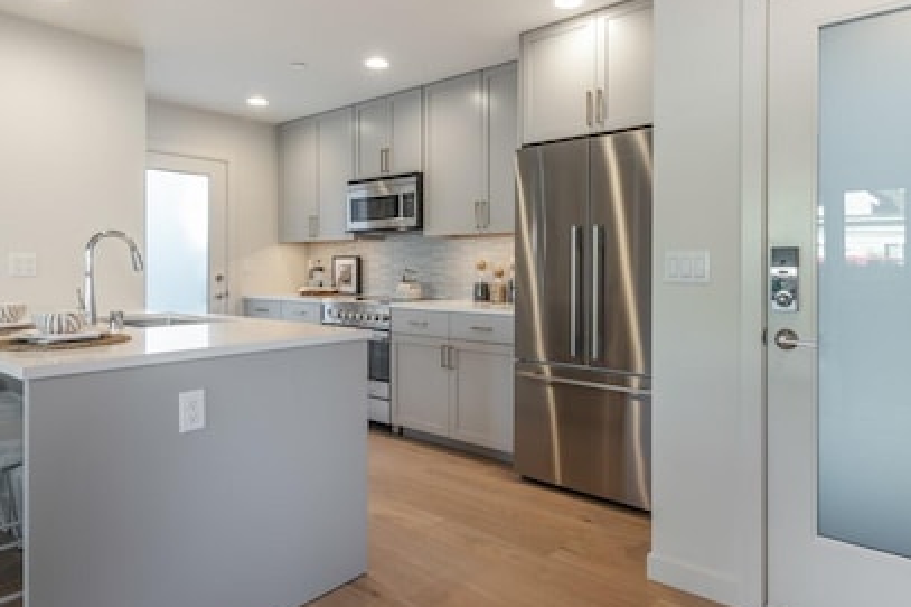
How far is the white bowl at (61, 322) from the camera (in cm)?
198.9
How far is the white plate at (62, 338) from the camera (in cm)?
194.6
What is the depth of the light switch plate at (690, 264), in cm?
221.5
